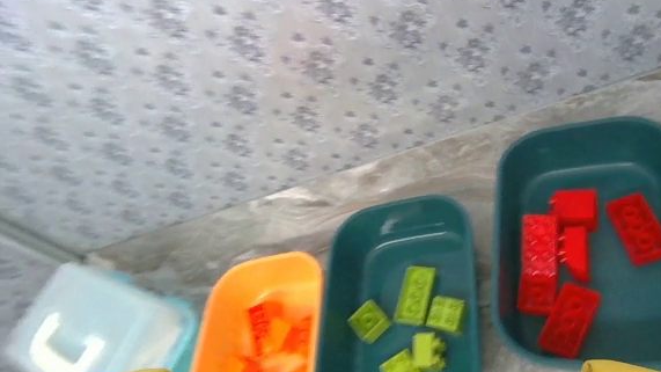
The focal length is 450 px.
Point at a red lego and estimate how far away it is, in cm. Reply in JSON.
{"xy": [641, 234], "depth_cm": 41.9}
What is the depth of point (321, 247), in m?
0.615
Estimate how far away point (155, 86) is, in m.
0.566
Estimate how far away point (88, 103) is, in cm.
58.8
